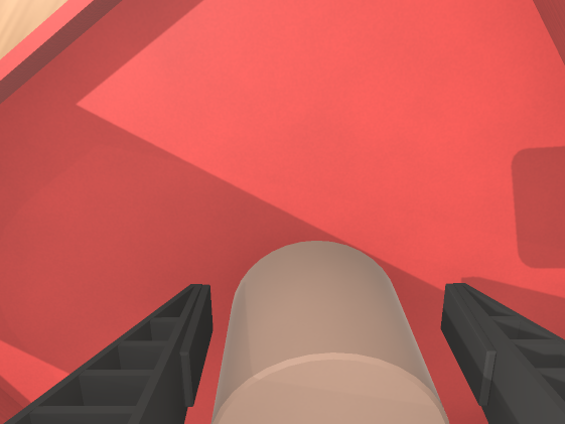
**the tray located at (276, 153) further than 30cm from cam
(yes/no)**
No

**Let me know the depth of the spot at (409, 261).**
About 15.4cm

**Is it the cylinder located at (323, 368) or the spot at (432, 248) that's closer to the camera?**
The cylinder located at (323, 368)

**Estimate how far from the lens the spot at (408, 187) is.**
About 14.6cm

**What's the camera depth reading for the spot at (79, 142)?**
About 14.2cm

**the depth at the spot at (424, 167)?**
About 14.4cm

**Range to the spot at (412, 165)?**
About 14.4cm

